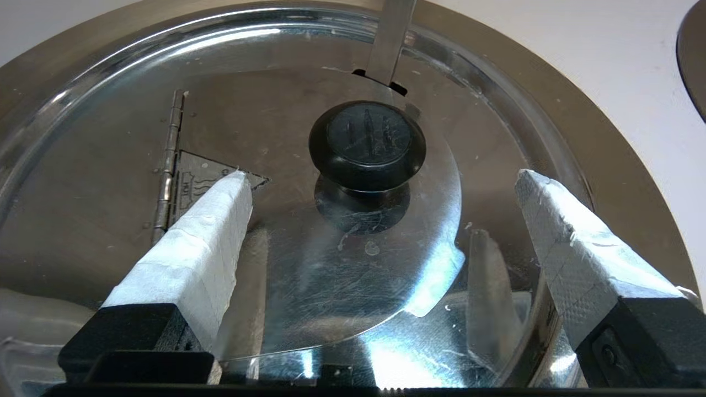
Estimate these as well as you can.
Can you tell me which is farther away, the surface at (91, 331) or the lid at (331, 286)?
the lid at (331, 286)
Can you tell if the surface at (362, 86) is closer to the camera than the surface at (534, 357)? Write 1 for yes and 0 for no.
0
what is distance of the surface at (352, 268) to the camera
Measure in cm. Roughly is fine.
13 cm
Report the depth value at the black knob at (366, 143). Measure in cm. Roughly is fine.
13 cm
I need to know which of the surface at (648, 205) and the surface at (299, 322) is farther from the camera.
the surface at (648, 205)
What is the distance between the camera and the surface at (312, 307) in cm? Roughly is fine.
12 cm
